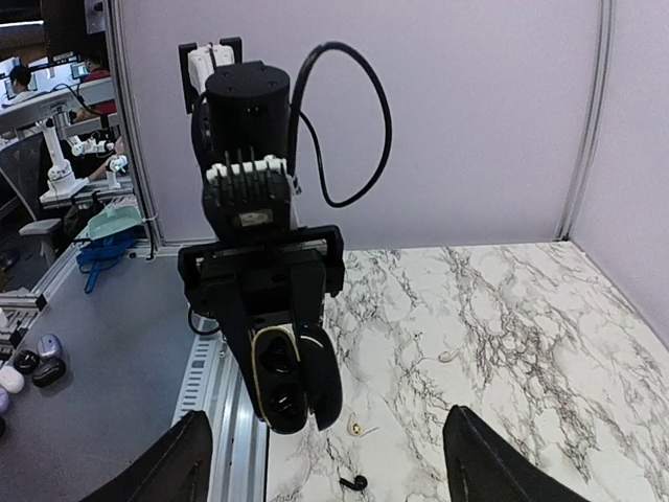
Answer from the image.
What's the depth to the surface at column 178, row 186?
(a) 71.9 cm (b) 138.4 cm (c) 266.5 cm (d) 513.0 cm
a
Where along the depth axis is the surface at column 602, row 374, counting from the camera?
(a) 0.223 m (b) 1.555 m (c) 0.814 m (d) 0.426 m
d
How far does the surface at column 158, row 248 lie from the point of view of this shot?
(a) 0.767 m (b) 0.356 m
a
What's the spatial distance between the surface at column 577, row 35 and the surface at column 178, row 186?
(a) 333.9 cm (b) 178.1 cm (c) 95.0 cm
c
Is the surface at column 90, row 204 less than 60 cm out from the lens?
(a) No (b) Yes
a
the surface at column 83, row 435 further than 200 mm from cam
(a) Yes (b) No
a
